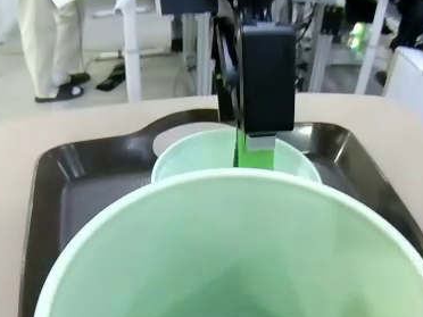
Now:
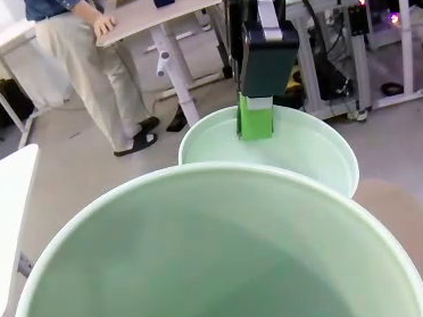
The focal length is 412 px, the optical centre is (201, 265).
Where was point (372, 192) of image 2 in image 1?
[387, 107]
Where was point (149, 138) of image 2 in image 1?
[75, 91]
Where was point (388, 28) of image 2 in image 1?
[345, 49]
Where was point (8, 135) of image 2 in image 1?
out of view
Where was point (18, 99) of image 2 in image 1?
out of view
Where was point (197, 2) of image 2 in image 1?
out of view
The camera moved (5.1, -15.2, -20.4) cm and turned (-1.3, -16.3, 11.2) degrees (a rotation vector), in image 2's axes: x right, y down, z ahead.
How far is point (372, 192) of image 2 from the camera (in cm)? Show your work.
In image 1: (387, 107)
Lens distortion: too large to triangulate
Depth ≈ 57.8 cm
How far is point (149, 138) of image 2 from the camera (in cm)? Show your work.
In image 1: (75, 91)
Lens distortion: too large to triangulate
Depth ≈ 236.0 cm
